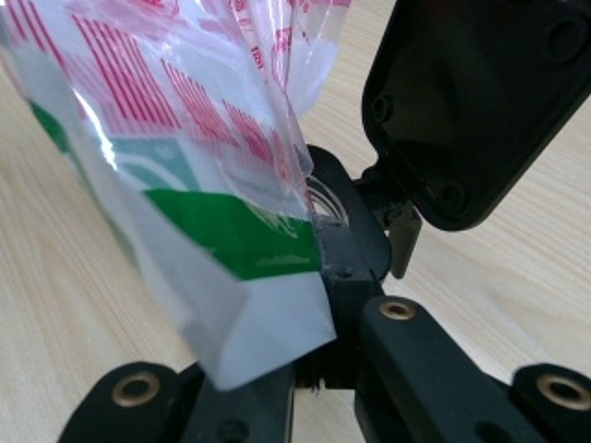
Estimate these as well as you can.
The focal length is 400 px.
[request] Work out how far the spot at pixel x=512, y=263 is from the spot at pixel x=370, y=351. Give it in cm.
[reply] 20.6 cm
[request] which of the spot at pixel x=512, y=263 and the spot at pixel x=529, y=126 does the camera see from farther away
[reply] The spot at pixel x=512, y=263
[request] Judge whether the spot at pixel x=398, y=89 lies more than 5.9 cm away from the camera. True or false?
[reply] True
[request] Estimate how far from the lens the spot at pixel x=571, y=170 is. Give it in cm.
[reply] 30.3 cm
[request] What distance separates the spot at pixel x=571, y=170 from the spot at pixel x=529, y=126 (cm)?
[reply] 24.9 cm
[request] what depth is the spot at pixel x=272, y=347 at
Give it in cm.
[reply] 6.5 cm
